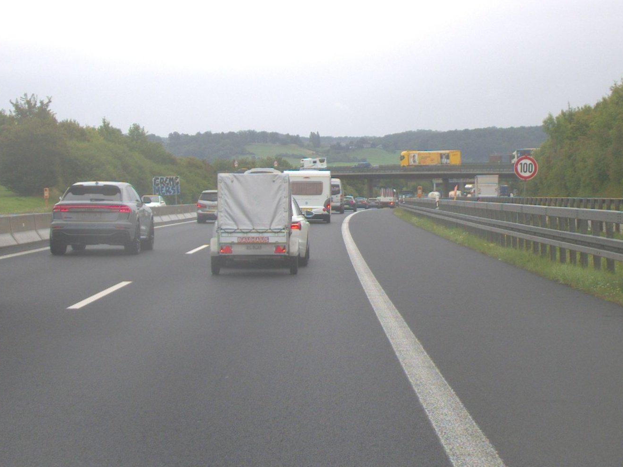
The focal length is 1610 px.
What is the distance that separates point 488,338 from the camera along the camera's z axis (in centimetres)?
1639

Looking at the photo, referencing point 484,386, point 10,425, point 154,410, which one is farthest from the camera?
point 484,386

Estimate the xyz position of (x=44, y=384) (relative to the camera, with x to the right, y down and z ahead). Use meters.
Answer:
(-2.06, 1.16, 12.46)

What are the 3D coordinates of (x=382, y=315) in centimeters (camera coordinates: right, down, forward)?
(86, 99, 1964)

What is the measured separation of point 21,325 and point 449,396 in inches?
282

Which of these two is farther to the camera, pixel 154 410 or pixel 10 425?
pixel 154 410

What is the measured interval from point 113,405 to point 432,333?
20.4ft

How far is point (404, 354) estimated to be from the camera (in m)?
14.8

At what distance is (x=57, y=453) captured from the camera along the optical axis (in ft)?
30.8

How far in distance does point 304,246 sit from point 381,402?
18802 mm

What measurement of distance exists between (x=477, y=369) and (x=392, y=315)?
572cm

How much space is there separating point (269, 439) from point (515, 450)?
155cm

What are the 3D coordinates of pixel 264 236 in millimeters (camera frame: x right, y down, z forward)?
(-810, 45, 27546)

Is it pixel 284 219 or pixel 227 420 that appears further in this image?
pixel 284 219

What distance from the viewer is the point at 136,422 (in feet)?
34.8

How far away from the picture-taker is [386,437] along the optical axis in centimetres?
999

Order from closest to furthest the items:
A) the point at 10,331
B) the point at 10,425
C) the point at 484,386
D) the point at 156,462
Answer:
the point at 156,462, the point at 10,425, the point at 484,386, the point at 10,331

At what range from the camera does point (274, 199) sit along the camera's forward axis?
2757 cm

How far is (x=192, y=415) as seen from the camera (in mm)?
10833

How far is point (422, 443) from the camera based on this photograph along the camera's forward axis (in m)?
9.66

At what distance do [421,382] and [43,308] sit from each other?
834 cm

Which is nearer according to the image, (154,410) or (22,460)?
(22,460)

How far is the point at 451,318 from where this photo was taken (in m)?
19.1
